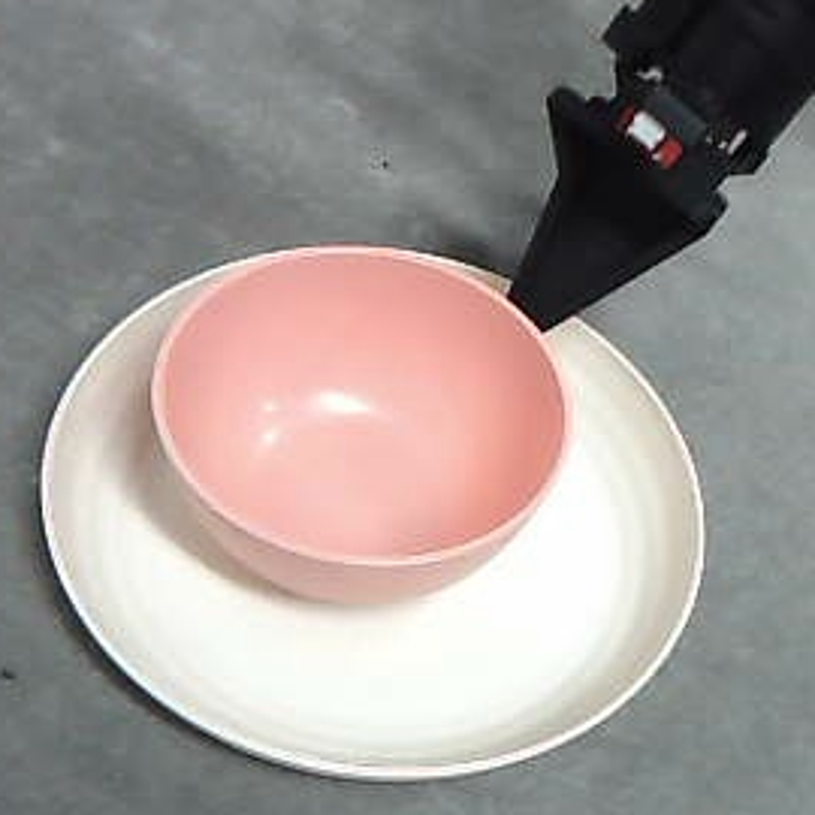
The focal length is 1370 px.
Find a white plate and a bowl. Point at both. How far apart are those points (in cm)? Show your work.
White plate: at (481, 674), depth ≈ 41.6 cm
Bowl: at (360, 409), depth ≈ 45.9 cm
Difference across the image ≈ 9.6 cm
Depth difference = 45.9 - 41.6 = 4.3 cm
Distance = √(difference across the image² + depth difference²) = √(9.6² + 4.3²) = 10.5 cm
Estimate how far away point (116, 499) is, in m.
0.410
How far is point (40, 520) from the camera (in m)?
0.417
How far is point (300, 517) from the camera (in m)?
0.433
